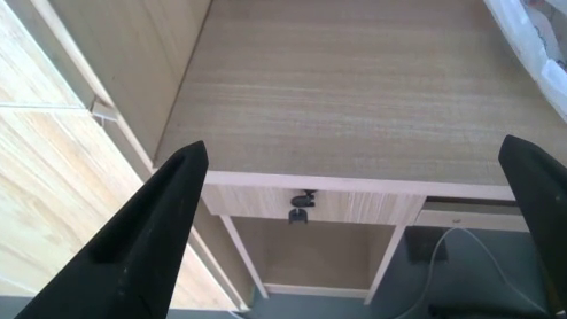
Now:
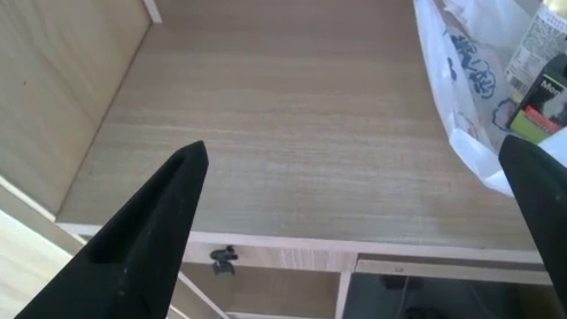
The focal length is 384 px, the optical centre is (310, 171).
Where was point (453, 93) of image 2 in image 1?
[521, 47]
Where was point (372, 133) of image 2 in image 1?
[436, 91]
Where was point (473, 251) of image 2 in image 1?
hidden
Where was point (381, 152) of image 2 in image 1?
[446, 107]
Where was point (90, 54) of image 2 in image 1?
[175, 15]
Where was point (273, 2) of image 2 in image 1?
out of view
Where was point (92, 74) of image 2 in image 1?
[176, 34]
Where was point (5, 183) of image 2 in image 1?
[122, 123]
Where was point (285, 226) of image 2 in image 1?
[367, 170]
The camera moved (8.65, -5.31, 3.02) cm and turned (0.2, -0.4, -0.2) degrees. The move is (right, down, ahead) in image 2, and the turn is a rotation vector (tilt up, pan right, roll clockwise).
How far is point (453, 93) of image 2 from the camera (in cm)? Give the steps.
Match in image 1: (521, 47)
Lens distortion: small
With the camera's turn undone = (521, 47) rotated by (-0.2, 0.4, 0.2) degrees = (525, 49)
Shift in x = 525 - 453 = 72 px
Pixels from centre = 525 - 310 = 215 px
Depth = (focal length * move right - pixels from centre * move ahead) / shift = (384 * 8.65 - 215 * 3.02) / 72 = (3321.6 - 649.3) / 72 = 2672.3 / 72 = 37.1 cm
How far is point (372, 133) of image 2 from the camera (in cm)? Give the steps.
Match in image 1: (436, 91)
Lens distortion: small
With the camera's turn undone = (436, 91) rotated by (-0.2, 0.4, 0.2) degrees = (439, 93)
Shift in x = 439 - 372 = 67 px
Pixels from centre = 439 - 310 = 129 px
Depth = (focal length * move right - pixels from centre * move ahead) / shift = (384 * 8.65 - 129 * 3.02) / 67 = (3321.6 - 389.58) / 67 = 2932.02 / 67 = 43.8 cm
